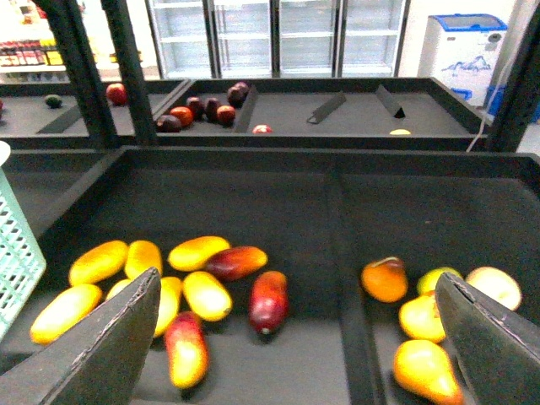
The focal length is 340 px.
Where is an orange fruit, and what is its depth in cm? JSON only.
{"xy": [383, 278], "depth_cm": 58.2}
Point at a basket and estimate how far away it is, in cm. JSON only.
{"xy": [21, 256], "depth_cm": 45.5}
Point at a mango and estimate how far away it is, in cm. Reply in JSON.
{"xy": [78, 301], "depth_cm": 54.2}
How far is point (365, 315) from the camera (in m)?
0.563
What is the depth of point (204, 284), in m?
0.577
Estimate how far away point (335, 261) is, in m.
0.679
